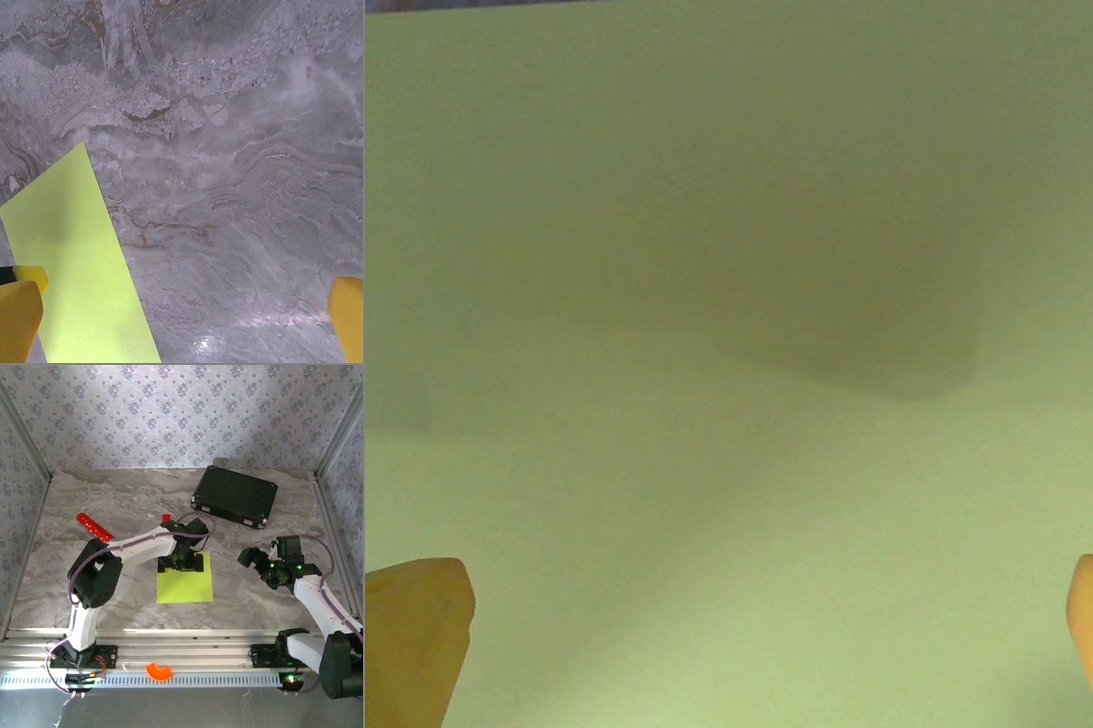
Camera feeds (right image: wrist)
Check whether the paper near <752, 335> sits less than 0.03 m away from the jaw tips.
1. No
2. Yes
1
